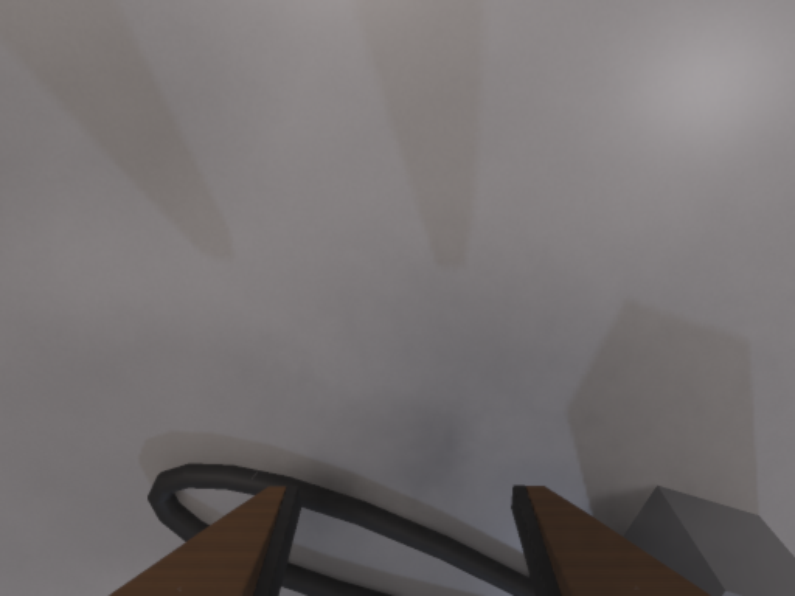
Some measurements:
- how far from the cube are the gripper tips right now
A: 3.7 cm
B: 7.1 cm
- B
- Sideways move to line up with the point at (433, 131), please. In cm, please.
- 0.5 cm right
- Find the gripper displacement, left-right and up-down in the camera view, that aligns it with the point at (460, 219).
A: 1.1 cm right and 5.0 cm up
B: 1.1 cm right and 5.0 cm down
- A
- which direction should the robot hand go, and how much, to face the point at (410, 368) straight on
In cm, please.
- 0.1 cm right and 1.5 cm up
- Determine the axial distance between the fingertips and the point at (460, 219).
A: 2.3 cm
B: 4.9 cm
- A
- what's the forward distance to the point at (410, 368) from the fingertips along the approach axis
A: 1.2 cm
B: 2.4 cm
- B
